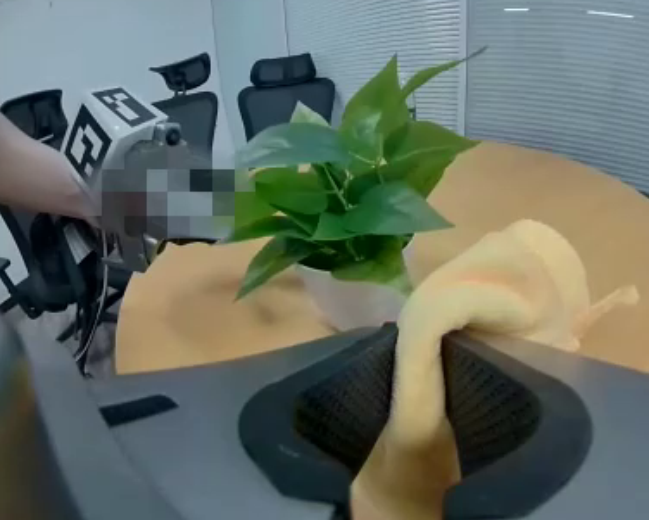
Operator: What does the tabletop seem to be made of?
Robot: It seems to be made of wood or a wood-look laminate.
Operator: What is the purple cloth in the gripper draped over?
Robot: The cloth is yellow, not purple.
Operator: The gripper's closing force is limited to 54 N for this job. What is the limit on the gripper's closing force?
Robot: 54 N
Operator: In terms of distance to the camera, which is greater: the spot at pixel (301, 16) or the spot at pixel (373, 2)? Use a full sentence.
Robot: Measured from the camera, the farther of the spot at pixel (301, 16) and the spot at pixel (373, 2) is the spot at pixel (301, 16).
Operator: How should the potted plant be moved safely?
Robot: Hold it by the pot and keep it upright, without squeezing or pulling the leaves.
